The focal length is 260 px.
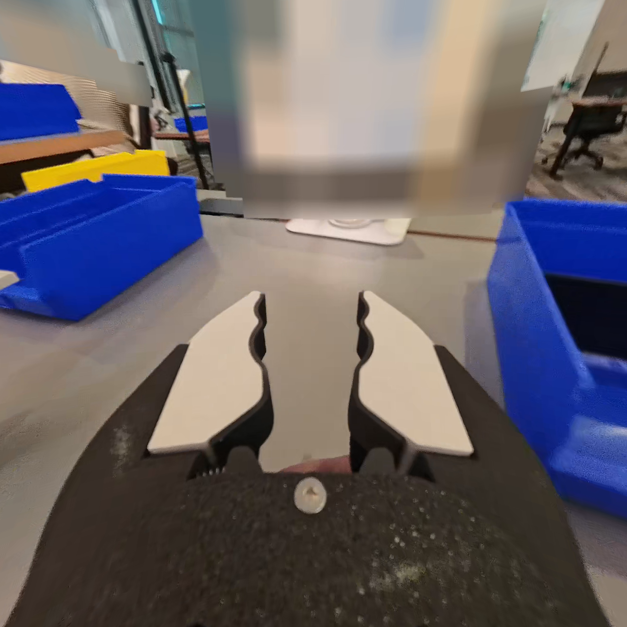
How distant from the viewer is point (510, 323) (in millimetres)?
230

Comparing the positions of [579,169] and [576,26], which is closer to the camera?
[579,169]

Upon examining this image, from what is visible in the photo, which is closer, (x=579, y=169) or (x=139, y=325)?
(x=139, y=325)

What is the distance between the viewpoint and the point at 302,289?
14.17 inches

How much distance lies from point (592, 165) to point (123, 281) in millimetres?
5611

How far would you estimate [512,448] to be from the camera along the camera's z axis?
0.061 m

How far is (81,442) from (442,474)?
0.269 metres

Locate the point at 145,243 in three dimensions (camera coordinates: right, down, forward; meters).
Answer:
(-0.247, -0.103, 0.388)

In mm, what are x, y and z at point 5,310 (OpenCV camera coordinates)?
(-408, -4, 348)

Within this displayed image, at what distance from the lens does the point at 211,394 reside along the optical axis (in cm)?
7.3

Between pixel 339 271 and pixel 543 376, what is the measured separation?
274 mm

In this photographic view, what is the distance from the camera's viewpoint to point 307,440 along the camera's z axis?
20.2 cm

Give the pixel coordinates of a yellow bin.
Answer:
(98, 168)

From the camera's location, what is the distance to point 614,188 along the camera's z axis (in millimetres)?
2839

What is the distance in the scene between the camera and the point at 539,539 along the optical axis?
4.7cm

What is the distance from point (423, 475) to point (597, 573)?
18.2 cm

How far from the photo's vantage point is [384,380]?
0.257 ft

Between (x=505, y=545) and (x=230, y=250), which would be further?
(x=230, y=250)
